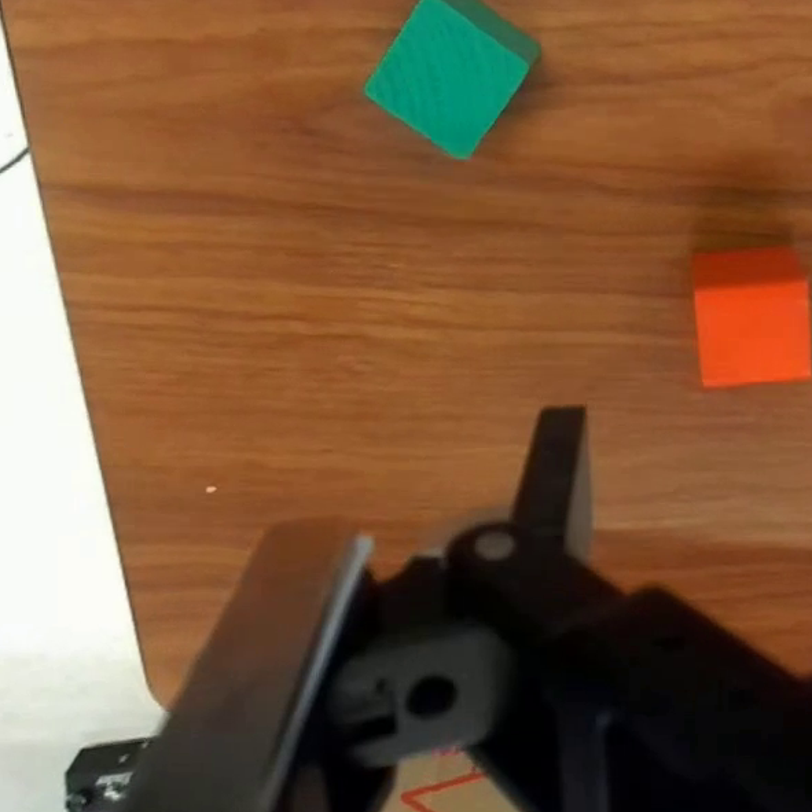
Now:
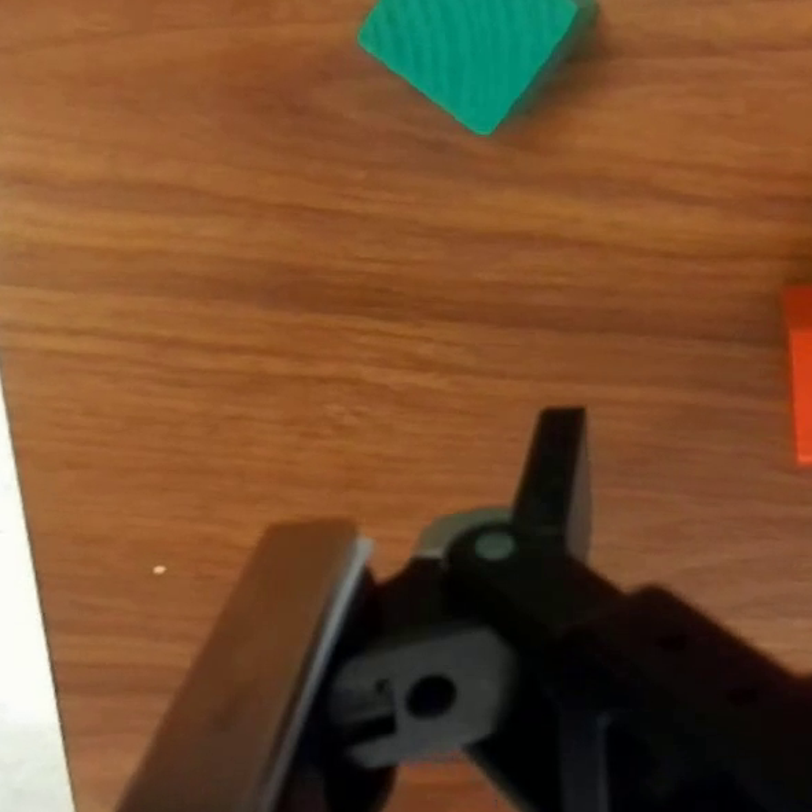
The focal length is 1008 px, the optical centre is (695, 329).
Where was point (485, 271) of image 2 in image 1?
[462, 249]
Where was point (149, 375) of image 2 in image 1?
[197, 339]
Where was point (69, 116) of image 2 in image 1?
[126, 141]
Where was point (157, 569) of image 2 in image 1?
[209, 489]
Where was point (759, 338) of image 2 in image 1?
[672, 293]
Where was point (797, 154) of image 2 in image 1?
[696, 155]
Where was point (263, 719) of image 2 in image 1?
on the gripper
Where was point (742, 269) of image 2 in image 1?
[659, 242]
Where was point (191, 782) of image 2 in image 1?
on the gripper
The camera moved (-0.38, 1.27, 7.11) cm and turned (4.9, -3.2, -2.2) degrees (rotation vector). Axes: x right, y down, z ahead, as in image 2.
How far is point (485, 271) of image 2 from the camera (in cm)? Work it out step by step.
In image 1: (462, 249)
Lens distortion: small
Without the rotation = (462, 249) rotated by (-4.9, 3.2, 2.2) degrees = (523, 328)
Parallax in y = 328 - 271 = 57 px
Pixels from centre = 328 - 329 = -1 px
Depth = (focal length * move down - pixels from centre * move ahead) / parallax = (1008 * 1.27 - (-1) * 7.11) / 57 = (1280.16 - (-7.11)) / 57 = 1287.27 / 57 = 22.6 cm
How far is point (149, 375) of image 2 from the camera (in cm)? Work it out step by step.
In image 1: (197, 339)
Lens distortion: small
Without the rotation = (197, 339) rotated by (-4.9, 3.2, 2.2) degrees = (262, 406)
Parallax in x = 262 - 149 = 113 px
Pixels from centre = 262 - 695 = -433 px
Depth = (focal length * move right - pixels from centre * move ahead) / parallax = (1008 * (-0.38) - (-433) * 7.11) / 113 = (-383.04 - (-3078.63)) / 113 = 2695.59 / 113 = 23.9 cm
